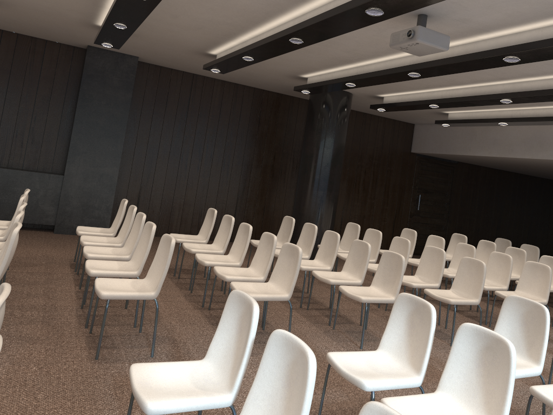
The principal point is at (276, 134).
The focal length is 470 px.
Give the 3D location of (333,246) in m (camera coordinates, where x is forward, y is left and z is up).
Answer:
(6.05, -0.73, -1.44)

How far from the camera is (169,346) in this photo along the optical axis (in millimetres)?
3947

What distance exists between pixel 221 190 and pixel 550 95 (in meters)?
5.95

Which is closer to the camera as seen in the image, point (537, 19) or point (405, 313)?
point (405, 313)

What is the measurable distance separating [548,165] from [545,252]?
566cm

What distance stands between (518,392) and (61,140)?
735 cm

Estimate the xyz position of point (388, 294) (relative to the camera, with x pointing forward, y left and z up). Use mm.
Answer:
(4912, -1157, -1658)

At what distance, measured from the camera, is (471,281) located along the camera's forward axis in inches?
217

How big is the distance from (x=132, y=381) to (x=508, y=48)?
12.9ft

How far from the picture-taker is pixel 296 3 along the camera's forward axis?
4.46m

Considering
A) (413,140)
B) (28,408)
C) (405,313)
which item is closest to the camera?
(28,408)

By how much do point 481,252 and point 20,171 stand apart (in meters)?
7.85

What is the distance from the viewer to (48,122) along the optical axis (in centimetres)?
802

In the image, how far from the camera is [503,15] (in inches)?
157

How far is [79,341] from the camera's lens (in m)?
3.78

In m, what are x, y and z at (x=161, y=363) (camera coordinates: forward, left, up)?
(2.53, 0.62, -1.23)

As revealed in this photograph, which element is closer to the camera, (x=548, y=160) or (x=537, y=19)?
(x=537, y=19)

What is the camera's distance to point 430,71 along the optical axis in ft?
17.4

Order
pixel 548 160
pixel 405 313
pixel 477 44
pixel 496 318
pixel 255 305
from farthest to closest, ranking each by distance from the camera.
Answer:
pixel 548 160 → pixel 496 318 → pixel 477 44 → pixel 405 313 → pixel 255 305

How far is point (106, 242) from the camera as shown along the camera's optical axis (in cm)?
545

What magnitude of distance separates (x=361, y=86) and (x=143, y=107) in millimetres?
4154

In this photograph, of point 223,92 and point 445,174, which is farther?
point 445,174

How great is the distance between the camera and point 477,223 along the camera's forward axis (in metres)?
12.5
